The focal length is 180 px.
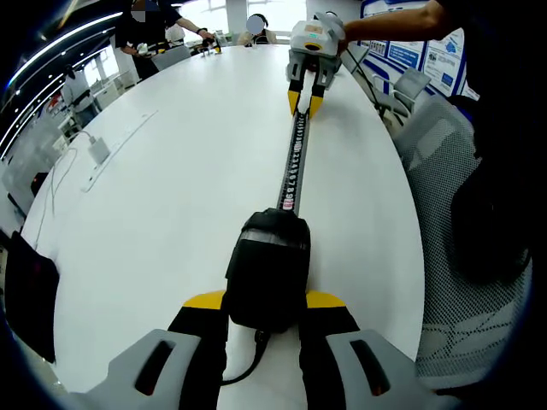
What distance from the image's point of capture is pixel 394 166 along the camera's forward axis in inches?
9.96

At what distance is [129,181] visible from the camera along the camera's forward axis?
0.787 feet

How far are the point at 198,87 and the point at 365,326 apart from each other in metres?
0.689

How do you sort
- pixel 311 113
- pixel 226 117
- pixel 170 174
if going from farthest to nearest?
pixel 226 117, pixel 311 113, pixel 170 174

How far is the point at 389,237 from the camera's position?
7.37 inches

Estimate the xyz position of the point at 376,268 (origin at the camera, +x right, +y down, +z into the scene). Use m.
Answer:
(0.120, 0.067, 0.169)

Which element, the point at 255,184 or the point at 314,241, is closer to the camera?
the point at 314,241

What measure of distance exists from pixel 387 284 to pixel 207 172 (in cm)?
27.1

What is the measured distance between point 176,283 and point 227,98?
416 millimetres

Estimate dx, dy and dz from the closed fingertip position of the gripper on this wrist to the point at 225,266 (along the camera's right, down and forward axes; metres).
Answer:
(-0.048, 0.000, 0.058)

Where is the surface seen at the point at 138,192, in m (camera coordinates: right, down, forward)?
(-0.203, -0.025, 0.226)

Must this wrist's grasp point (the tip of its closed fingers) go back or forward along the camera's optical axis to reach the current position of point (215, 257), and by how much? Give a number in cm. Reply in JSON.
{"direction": "forward", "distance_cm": 6.3}

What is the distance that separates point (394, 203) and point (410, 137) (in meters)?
0.181

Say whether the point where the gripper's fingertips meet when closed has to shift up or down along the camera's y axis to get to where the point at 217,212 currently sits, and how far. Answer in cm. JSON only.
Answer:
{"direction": "up", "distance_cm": 5.5}

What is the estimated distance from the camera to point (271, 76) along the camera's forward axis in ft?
1.606

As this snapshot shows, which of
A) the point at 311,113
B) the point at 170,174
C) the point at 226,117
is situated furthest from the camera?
the point at 226,117

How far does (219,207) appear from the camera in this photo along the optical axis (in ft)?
0.690

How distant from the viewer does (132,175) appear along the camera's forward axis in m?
0.247

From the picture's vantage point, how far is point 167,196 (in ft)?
0.725

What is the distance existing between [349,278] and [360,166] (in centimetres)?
17.2

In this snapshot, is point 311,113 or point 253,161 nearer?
point 253,161

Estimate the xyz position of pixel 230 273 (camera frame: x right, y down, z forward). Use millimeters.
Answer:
(-21, 35, 92)

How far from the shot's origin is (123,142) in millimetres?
315

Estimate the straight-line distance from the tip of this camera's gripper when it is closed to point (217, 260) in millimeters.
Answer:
84

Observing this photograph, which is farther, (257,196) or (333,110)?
(333,110)

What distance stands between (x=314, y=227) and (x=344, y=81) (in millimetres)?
607

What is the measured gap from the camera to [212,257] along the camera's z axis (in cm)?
17.8
